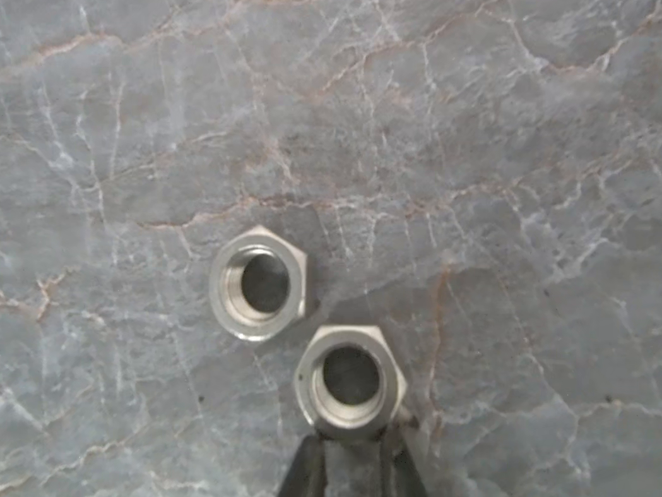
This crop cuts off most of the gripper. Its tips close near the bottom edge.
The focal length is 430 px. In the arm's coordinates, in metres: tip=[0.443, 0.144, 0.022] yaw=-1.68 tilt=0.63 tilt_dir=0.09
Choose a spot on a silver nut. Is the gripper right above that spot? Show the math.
Silver nut: at (260, 267)
Spot straight below the gripper: (351, 451)
Gap right in the picture ≈ -0.025 m
Gap up in the picture ≈ 0.042 m
Picture right, in the arm's axes = (cos(yaw), sin(yaw)) = (cos(-1.68), sin(-1.68)) = (-0.109, -0.994)
Picture up, in the arm's axes = (-sin(yaw), cos(yaw)) = (0.994, -0.109)
Move = gap right × picture right + gap up × picture up = -0.025 × (-0.109, -0.994) + 0.042 × (0.994, -0.109) = (0.044, 0.020) m
New position = tip + move = (0.443, 0.144) + (0.044, 0.020) = (0.487, 0.164) m
Distance to move = √(0.044² + 0.020²) = 0.048 m
Lined up (within 0.02 m)? 0.048 ≥ 0.02, so no
